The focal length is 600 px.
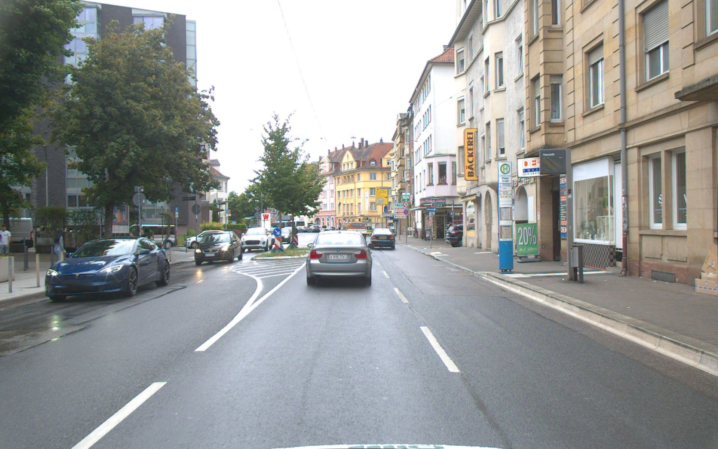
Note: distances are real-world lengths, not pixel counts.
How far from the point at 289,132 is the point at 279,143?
858 millimetres

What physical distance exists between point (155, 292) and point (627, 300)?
11354 millimetres

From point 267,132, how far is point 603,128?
1773cm

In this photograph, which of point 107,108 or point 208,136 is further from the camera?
point 208,136

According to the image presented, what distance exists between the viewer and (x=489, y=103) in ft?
102

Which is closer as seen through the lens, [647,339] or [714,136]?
[647,339]

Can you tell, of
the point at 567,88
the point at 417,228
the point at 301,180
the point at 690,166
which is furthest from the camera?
the point at 417,228

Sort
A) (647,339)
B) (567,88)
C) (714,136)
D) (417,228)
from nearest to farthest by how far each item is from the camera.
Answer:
(647,339)
(714,136)
(567,88)
(417,228)

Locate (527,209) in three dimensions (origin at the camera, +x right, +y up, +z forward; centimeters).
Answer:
(761, 50, 2830)

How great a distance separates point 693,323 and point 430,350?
4349 mm

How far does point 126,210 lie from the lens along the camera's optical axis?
112 feet

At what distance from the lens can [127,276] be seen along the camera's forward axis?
14726 mm

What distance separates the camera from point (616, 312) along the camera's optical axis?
10381 millimetres

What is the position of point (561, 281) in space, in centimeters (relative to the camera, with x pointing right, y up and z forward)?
(509, -150, 1567)

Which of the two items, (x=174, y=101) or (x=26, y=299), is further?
(x=174, y=101)

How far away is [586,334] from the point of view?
9.33 meters

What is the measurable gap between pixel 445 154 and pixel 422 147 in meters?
9.60

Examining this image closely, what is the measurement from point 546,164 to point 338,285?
249 inches

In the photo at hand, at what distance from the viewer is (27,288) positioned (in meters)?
17.9

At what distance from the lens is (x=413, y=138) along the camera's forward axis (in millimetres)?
77743

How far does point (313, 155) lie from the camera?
30.9 m

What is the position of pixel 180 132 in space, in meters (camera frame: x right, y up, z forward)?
(-8.73, 3.98, 28.50)

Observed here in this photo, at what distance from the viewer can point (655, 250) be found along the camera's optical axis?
50.9 feet
